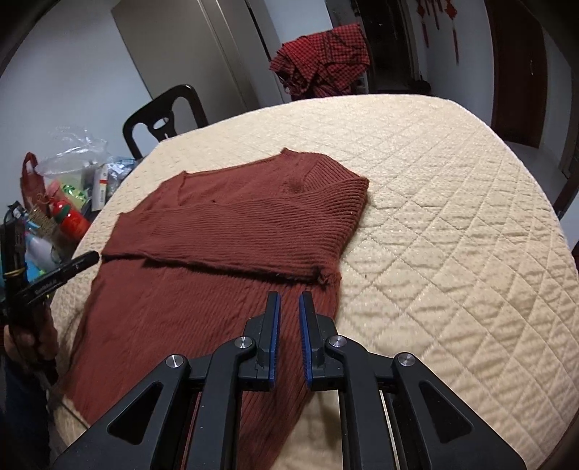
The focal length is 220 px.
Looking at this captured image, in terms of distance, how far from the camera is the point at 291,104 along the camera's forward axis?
43.2cm

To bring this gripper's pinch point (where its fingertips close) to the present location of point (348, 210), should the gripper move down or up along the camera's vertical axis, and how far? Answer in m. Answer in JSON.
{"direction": "up", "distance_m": 0.062}

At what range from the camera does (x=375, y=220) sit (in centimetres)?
16.9

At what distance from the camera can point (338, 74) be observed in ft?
2.351

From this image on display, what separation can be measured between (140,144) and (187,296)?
3.029 feet

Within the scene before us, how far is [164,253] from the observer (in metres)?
0.200

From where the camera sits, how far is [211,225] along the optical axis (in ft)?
0.668

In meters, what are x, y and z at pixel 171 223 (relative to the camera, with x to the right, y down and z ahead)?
(-0.133, -0.023, 0.232)

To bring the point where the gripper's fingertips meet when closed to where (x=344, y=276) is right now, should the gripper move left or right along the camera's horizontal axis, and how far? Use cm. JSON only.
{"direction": "right", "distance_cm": 3.7}

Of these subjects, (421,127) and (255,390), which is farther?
(421,127)

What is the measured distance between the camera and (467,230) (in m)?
0.136

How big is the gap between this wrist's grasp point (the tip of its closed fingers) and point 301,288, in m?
0.018

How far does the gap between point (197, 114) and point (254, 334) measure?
0.764 m

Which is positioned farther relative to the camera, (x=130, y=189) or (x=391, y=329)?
(x=130, y=189)

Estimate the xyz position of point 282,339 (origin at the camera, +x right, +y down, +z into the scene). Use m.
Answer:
(-0.003, 0.058, 0.126)

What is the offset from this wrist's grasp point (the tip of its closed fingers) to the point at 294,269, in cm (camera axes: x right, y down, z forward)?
(0.3, -1.9, 1.7)

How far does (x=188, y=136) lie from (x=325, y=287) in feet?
1.840

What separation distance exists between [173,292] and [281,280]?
9.9 cm

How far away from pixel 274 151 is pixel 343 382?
291 millimetres

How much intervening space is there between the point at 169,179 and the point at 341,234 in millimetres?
308

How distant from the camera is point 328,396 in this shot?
3.96 inches

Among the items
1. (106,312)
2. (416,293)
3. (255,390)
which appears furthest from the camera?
(106,312)

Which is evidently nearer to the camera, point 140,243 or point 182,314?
point 182,314

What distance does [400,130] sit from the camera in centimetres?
25.3

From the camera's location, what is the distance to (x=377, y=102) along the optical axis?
338 mm

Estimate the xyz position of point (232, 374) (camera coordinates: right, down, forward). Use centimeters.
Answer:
(-1.8, 4.1, 6.0)

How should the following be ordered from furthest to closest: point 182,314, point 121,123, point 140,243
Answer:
1. point 121,123
2. point 140,243
3. point 182,314
